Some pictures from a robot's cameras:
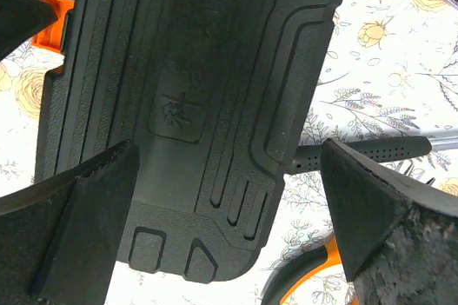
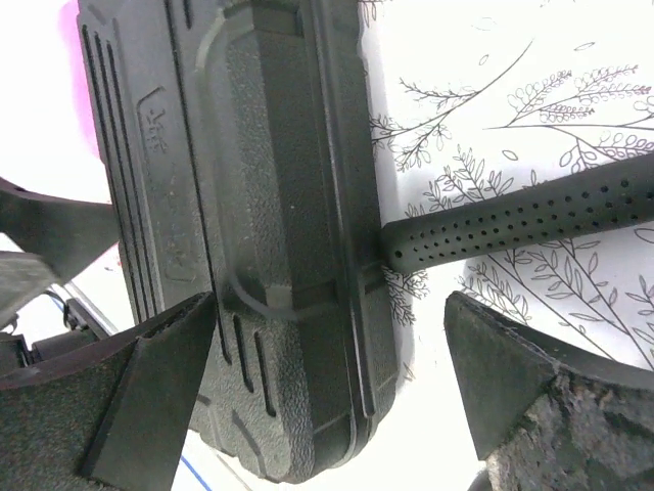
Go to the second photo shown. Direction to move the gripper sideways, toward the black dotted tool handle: right.
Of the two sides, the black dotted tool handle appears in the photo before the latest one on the right.
